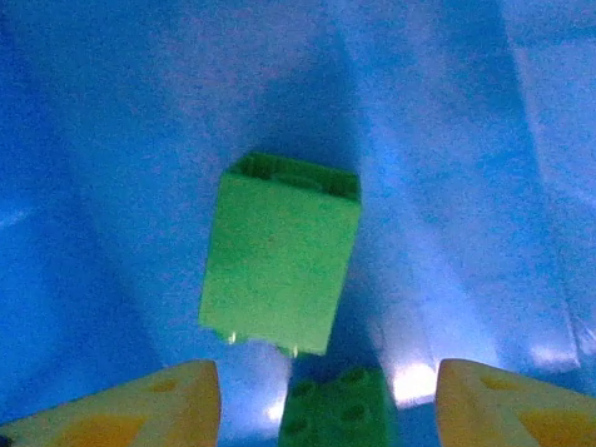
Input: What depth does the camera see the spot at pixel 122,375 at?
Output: From the lens, the spot at pixel 122,375 is about 0.14 meters away.
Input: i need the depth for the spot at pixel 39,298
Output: Along the camera's viewing axis, the spot at pixel 39,298 is 0.12 meters out.
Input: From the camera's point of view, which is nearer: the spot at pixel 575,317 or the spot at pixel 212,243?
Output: Comparing how far the spot at pixel 575,317 and the spot at pixel 212,243 are from the camera, the nearer is the spot at pixel 212,243.
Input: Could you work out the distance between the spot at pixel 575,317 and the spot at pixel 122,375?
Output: The spot at pixel 575,317 and the spot at pixel 122,375 are 0.13 meters apart.
